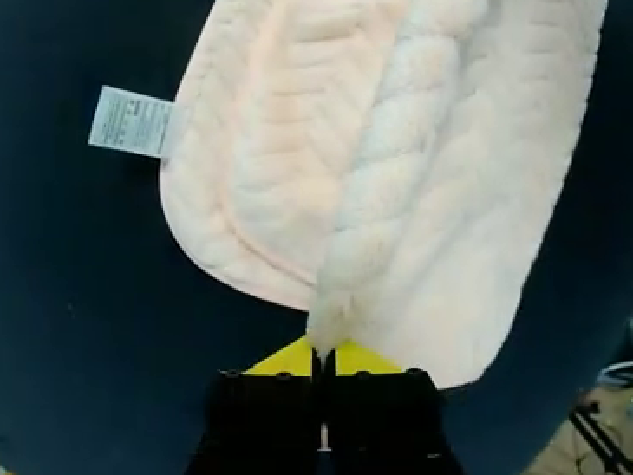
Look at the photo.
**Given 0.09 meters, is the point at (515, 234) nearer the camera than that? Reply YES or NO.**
NO

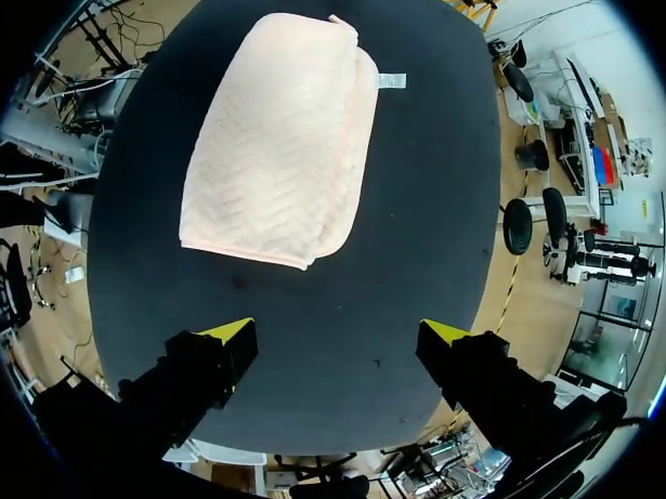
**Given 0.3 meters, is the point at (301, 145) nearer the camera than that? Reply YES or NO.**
YES

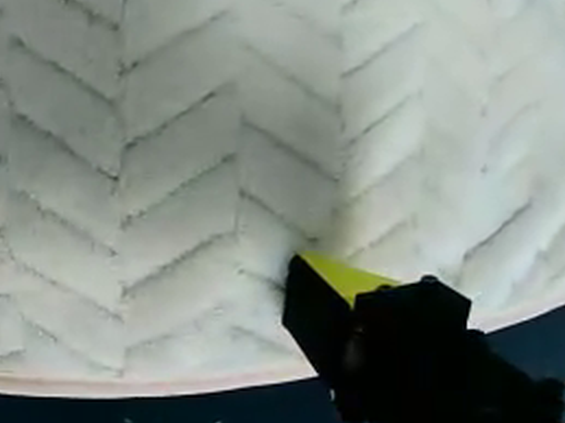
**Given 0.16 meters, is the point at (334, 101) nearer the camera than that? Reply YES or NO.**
YES

